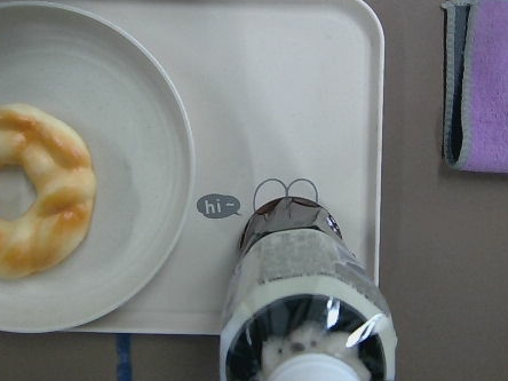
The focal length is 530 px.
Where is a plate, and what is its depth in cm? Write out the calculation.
Pixel: (48, 55)
Edges: (46, 2), (46, 331)
Apparent size = 331 − 2 = 329 px
Actual size ≈ 19.9 cm
Distance from the camera = focal length × actual size / apparent size = 530 × 19.9 / 329 = 32.1 cm
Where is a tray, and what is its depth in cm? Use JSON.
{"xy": [274, 69], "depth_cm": 34.7}
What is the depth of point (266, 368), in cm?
17.5
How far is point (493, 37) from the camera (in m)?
0.342
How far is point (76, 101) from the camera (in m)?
0.340
